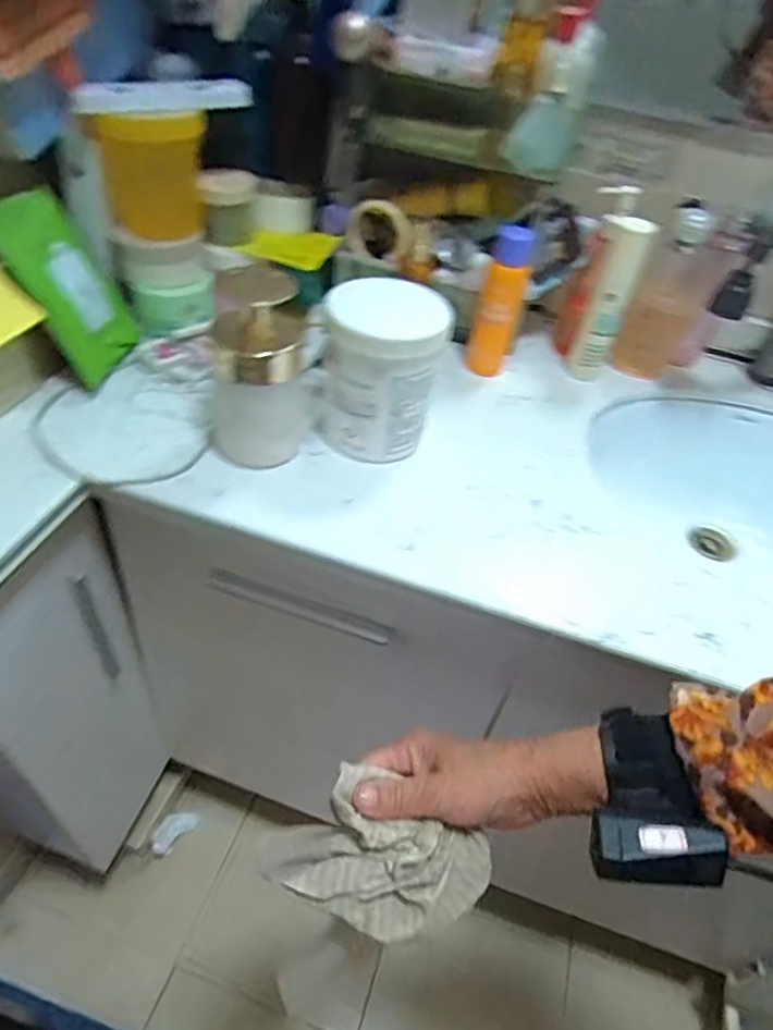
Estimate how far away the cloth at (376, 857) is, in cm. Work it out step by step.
Edge pixels: (280, 830), (437, 930)
Actual size ≈ 11.7 cm
Apparent size = √((437 - 280)² + (930 - 830)²) = 186 px
Focal length ≈ 640 px
Distance = focal length × actual size / apparent size = 640 × 11.7 / 186 = 40.3 cm
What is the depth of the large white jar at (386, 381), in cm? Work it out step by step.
Edge pixels: (386, 278), (386, 463)
Actual size ≈ 17.5 cm
Apparent size = 463 - 278 = 185 px
Distance = focal length × actual size / apparent size = 640 × 17.5 / 185 = 60.5 cm
